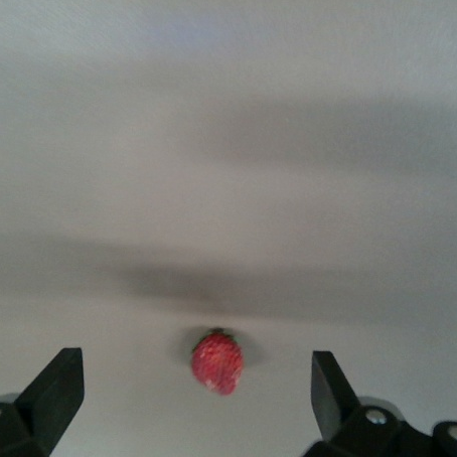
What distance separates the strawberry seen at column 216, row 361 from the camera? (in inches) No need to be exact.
Roughly 8 in from the viewpoint.

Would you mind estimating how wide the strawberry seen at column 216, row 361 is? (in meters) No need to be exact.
0.03 m

